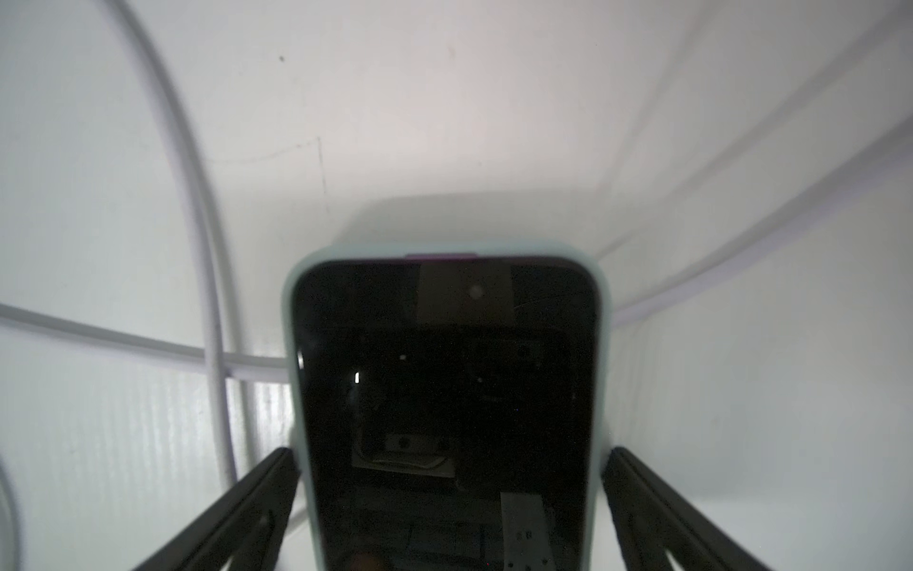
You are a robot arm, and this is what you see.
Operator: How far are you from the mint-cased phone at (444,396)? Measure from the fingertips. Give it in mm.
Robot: 28 mm
